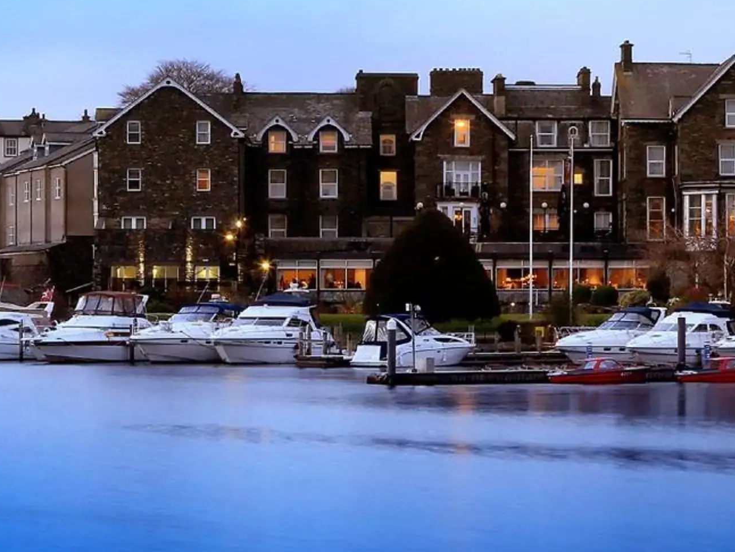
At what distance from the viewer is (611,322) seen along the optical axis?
7419cm

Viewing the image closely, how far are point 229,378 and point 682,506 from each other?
1536 inches

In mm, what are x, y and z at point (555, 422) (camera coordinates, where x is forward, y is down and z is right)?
(55106, 4258, 5456)

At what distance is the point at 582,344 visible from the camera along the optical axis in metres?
71.8

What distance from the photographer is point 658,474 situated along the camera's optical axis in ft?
140

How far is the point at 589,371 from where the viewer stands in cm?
6715

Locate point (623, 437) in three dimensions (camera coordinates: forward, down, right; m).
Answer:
(50.72, 4.34, 6.86)

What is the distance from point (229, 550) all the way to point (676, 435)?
21.0m

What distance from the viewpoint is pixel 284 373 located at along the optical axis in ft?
261

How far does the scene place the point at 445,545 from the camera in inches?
1328

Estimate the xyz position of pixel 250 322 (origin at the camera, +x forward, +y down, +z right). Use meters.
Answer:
(79.17, 1.93, -4.80)

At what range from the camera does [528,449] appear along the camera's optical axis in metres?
47.8

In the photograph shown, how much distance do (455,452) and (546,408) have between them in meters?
12.8

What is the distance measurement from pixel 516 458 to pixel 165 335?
3698 centimetres

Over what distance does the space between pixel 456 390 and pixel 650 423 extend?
1366 centimetres

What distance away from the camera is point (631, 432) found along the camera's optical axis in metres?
52.3

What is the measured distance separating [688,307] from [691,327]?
486cm

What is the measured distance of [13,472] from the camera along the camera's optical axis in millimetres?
44263
